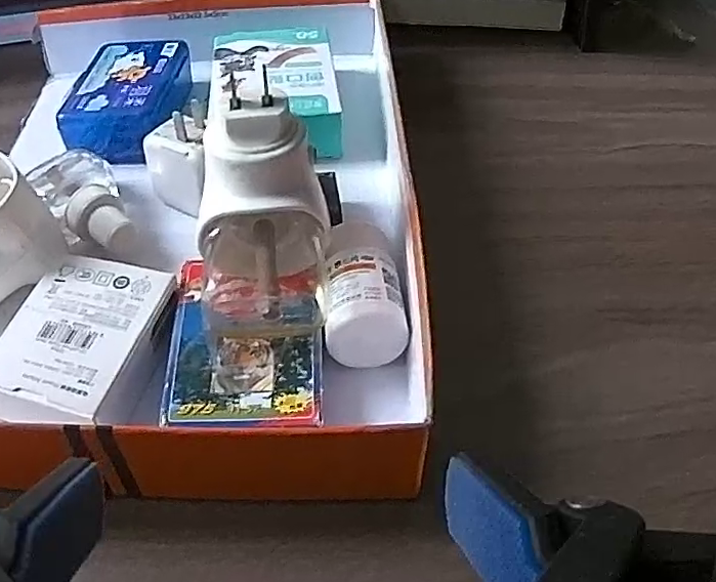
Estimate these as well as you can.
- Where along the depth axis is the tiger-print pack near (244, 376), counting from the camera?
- ~11.0 inches
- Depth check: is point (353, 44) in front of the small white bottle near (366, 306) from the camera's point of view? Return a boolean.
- False
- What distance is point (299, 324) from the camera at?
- ~11.5 inches
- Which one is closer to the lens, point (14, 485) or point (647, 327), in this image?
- Point (14, 485)
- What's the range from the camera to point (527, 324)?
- ~12.9 inches
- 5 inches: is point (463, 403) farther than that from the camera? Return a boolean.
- True
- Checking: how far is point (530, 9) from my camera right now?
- ~19.8 inches
